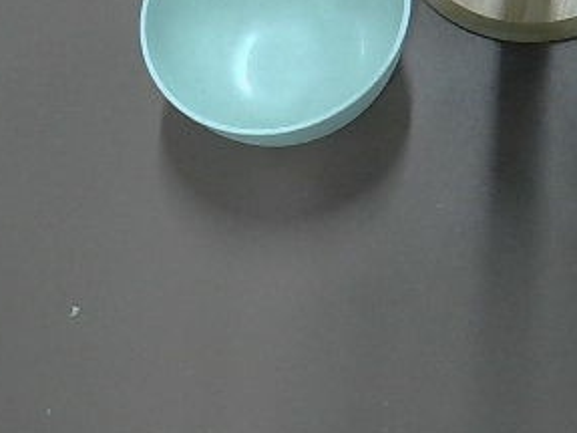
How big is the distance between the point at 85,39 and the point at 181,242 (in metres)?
0.141

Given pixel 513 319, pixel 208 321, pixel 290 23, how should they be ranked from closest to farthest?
1. pixel 513 319
2. pixel 208 321
3. pixel 290 23

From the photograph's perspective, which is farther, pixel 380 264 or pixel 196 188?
pixel 196 188

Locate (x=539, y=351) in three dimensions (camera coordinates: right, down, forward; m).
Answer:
(0.118, 0.063, 0.431)

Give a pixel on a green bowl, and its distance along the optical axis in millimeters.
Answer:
[274, 11], 508 millimeters

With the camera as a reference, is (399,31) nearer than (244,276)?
Yes

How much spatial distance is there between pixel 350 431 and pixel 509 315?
3.71 inches

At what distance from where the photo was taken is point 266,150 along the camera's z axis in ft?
1.630

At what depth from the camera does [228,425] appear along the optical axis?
1.484 ft

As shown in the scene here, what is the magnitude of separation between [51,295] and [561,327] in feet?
0.862

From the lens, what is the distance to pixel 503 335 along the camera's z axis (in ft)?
1.435

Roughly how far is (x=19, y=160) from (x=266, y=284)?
0.164 m

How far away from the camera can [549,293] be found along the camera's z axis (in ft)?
1.441

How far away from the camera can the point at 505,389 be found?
1.407 feet

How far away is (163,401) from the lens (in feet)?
1.521

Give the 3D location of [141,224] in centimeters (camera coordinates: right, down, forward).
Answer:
(-7.8, 0.4, 49.8)

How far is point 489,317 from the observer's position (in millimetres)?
442

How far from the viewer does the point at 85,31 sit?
0.547 metres
